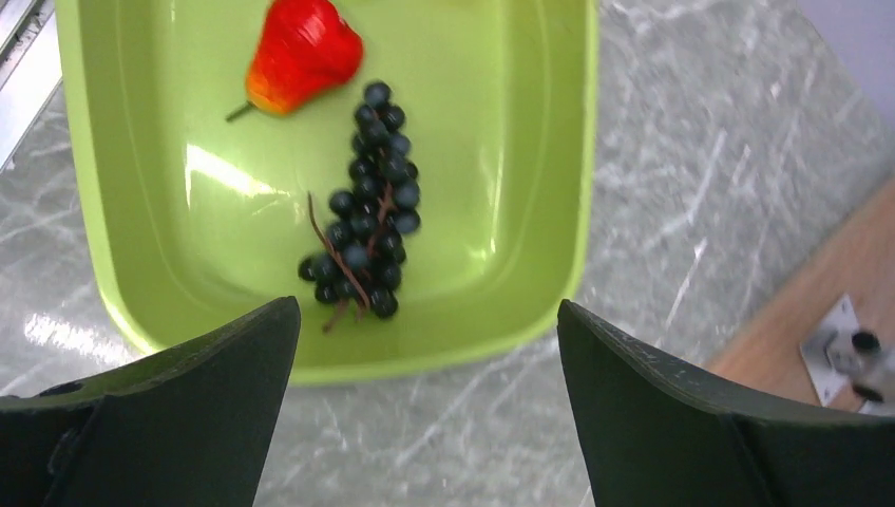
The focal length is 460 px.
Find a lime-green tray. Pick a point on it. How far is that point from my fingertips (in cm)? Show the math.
Where the fingertips would meet: at (427, 310), depth ≈ 14.9 cm
Lime-green tray: at (496, 127), depth ≈ 35.7 cm
Ahead = object depth - fingertip depth = 35.7 - 14.9 = 20.8 cm
Right of the fingertips ≈ 4.5 cm
Down from the fingertips ≈ -11.9 cm
Distance = √(ahead² + right² + down²) = √(20.8² + 4.5² + (-11.9)²) = 24.4 cm
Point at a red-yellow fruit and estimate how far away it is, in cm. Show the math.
Pixel: (300, 54)
Opposite edges: (259, 43), (354, 75)
Size in the image = √((354 - 259)² + (75 - 43)²) = 100 px
Real size ≈ 5.6 cm
Distance from the camera = focal length × real size / size in the image = 460 × 5.6 / 100 = 25.8 cm
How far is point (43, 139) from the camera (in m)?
0.26
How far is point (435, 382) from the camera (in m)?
0.36
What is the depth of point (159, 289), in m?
0.25
